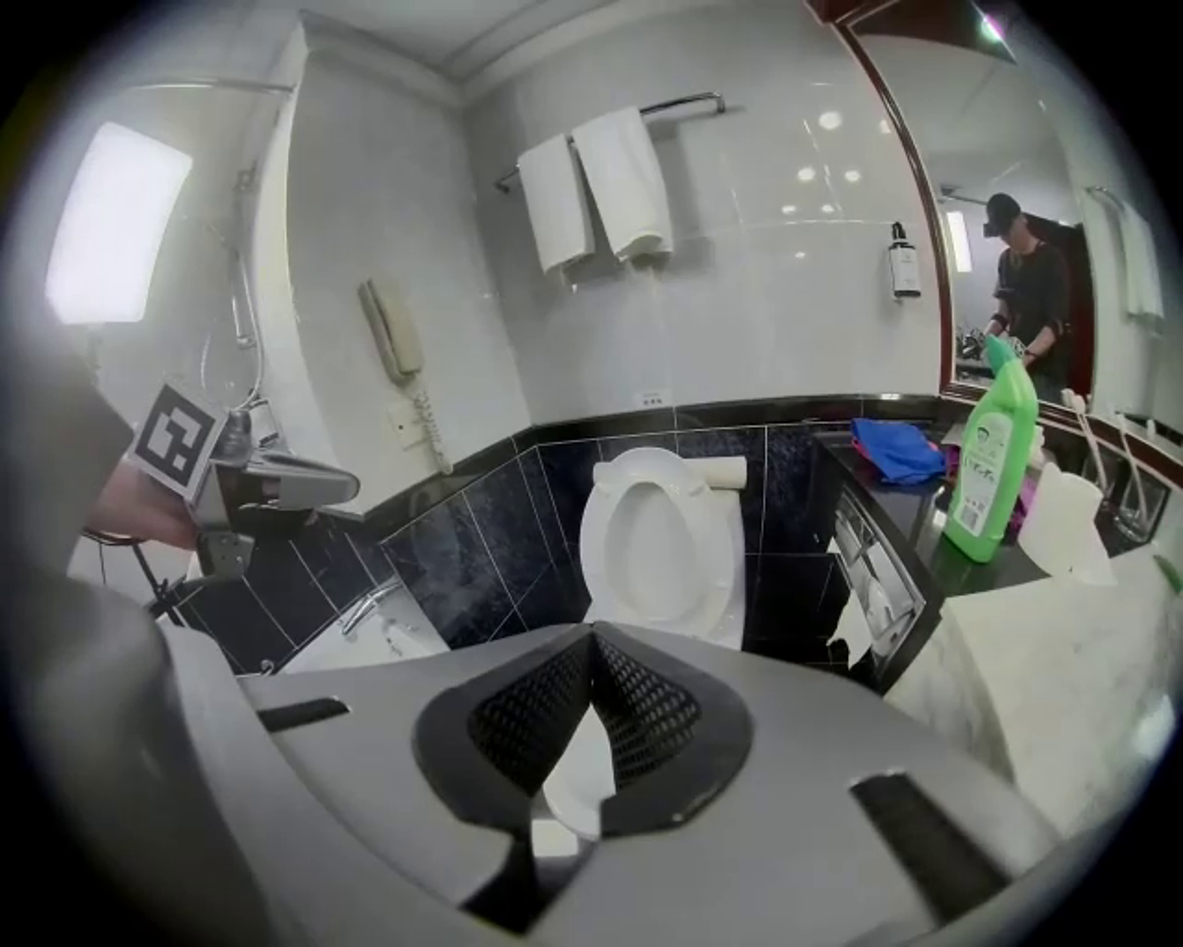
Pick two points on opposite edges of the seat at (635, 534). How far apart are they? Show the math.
True size ≈ 34.9 cm
Opposite edges: (581, 522), (736, 556)
Size in pixels = √((736 − 581)² + (556 − 522)²) = 159 px
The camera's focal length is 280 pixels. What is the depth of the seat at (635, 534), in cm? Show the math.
Depth = focal length × true size ÷ size in pixels = 280 × 34.9 ÷ 159 = 61.5 cm
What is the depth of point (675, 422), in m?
0.721
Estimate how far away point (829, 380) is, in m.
0.531
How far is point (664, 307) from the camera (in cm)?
61.0
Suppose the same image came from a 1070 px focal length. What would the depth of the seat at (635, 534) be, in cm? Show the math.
Depth = focal length × true size ÷ size in pixels = 1070 × 34.9 ÷ 159 = 234.9 cm
